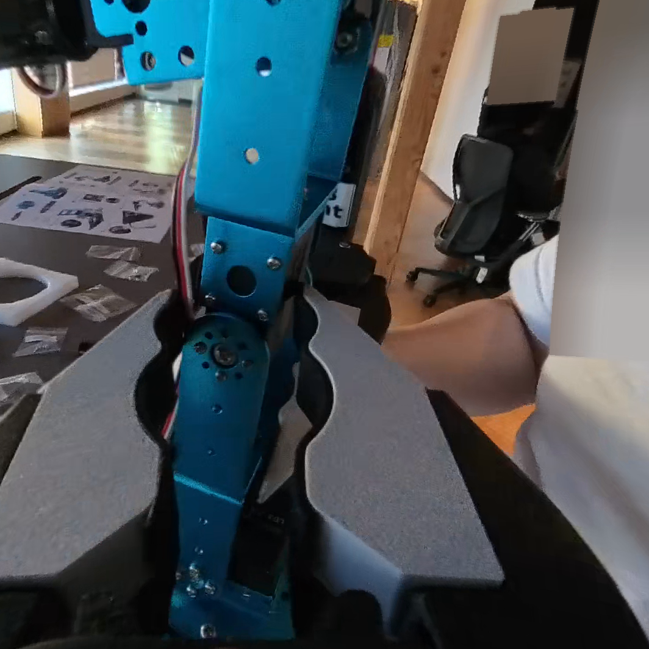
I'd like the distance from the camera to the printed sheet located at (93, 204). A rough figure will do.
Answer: 81 cm
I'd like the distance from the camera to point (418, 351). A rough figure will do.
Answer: 40 cm
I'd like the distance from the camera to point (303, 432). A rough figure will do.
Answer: 16 cm
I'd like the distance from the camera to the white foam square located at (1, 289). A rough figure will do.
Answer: 53 cm
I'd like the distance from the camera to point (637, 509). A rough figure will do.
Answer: 27 cm
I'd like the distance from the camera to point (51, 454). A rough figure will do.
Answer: 7 cm
